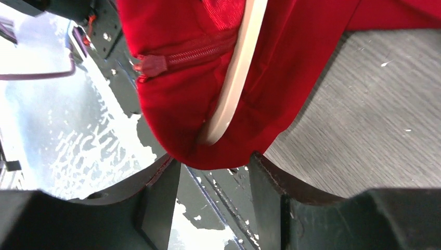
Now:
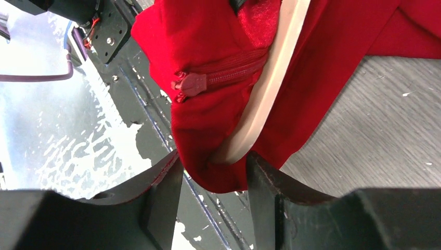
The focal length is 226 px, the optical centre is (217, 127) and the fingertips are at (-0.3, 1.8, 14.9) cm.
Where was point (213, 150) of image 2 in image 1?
[196, 131]
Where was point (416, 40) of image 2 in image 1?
[393, 13]
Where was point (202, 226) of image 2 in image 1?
[201, 206]
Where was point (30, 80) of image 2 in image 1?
[35, 78]
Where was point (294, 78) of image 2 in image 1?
[278, 57]
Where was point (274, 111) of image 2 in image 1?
[262, 92]
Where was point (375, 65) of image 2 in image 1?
[355, 39]
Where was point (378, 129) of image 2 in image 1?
[359, 100]
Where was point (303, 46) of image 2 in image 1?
[285, 25]
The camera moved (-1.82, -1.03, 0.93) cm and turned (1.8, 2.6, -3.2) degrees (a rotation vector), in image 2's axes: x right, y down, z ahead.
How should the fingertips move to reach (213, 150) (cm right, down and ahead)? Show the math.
Same point in image 1: (196, 131)
Lens distortion: small
With the camera's turn undone = (196, 131) rotated by (-1.8, -2.6, 3.2) degrees = (185, 137)
Shift in x = 185 - 213 = -28 px
Pixels from centre = 185 - 217 = -32 px
Depth = (focal length × move right - pixels from centre × move ahead) / shift = (226 × (-1.82) - (-32) × 0.93) / (-28) = (-411.32 - (-29.76)) / (-28) = -381.56 / (-28) = 13.6 cm
Right of the camera = (x - centre x) × depth / focal length = (213 - 217) × 13.6 / 226 = -0.2 cm
Down from the camera = (y - centre y) × depth / focal length = (150 - 127) × 13.6 / 226 = 1.4 cm
From the fingertips = (right, down, depth) - fingertips = (-0.2, 1.4, 13.6) - (-0.3, 1.8, 14.9) = (0.1, -0.4, -1.3) cm
Would the fingertips close on that exact spot? maybe
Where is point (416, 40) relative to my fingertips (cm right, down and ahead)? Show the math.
Same point in image 1: (393, 13)
Lens distortion: small
With the camera's turn undone = (393, 13) rotated by (-1.8, -2.6, 3.2) degrees = (380, 35)
Shift in x = 380 - 416 = -36 px
Pixels from centre = 380 - 217 = 163 px
Depth = (focal length × move right - pixels from centre × move ahead) / shift = (226 × (-1.82) - 163 × 0.93) / (-36) = (-411.32 - 151.59) / (-36) = -562.91 / (-36) = 15.6 cm
Right of the camera ≈ 14.0 cm
Down from the camera ≈ -6.1 cm
From the fingertips = (right, down, depth) - fingertips = (14.0, -6.1, 15.6) - (-0.3, 1.8, 14.9) = (14.3, -7.9, 0.7) cm
Would the fingertips close on that exact spot? no
